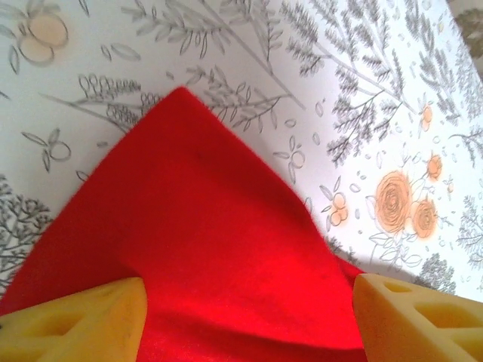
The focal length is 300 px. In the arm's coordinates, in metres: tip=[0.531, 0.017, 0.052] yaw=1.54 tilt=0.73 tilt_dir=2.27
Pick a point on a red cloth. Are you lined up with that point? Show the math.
Red cloth: pixel (182, 210)
Going straight down, the gripper lands at: (211, 269)
Error right in the picture ≈ -0.012 m
Error up in the picture ≈ 0.025 m
Picture right, in the arm's axes = (cos(yaw), sin(yaw)) = (cos(1.54), sin(1.54)) = (0.031, 1.000)
Picture up, in the arm's axes = (-sin(yaw), cos(yaw)) = (-1.000, 0.031)
Move = error right × picture right + error up × picture up = -0.012 × (0.031, 1.000) + 0.025 × (-1.000, 0.031) = (-0.025, -0.011) m
Goal = tip + move = (0.531, 0.017) + (-0.025, -0.011) = (0.506, 0.006) m
Distance to move = √((-0.025)² + (-0.011)²) = 0.027 m
Lined up (within 0.02 m)? 0.027 ≥ 0.02, so no
